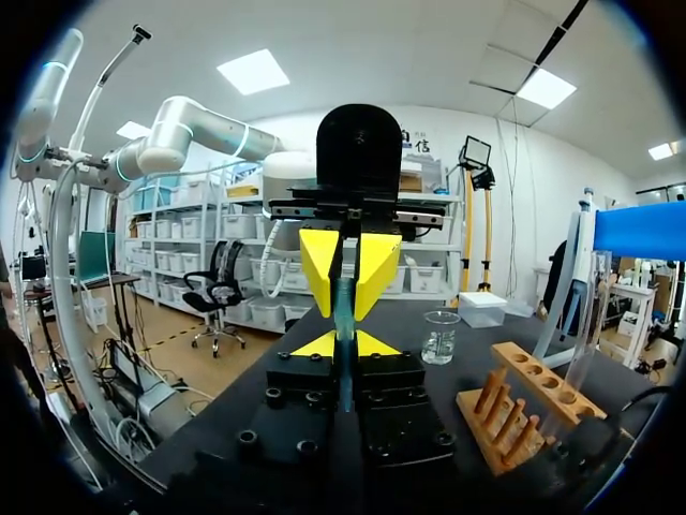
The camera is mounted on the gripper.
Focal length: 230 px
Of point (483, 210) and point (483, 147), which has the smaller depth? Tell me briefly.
Point (483, 147), I think.

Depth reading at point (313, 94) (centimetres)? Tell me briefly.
It's 214 cm away.

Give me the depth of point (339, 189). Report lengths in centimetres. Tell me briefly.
17 cm from the camera.

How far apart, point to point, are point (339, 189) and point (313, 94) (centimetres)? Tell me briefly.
Looks like 267 cm.

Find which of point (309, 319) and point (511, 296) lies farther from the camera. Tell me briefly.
Looks like point (511, 296).

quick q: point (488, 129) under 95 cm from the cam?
No.

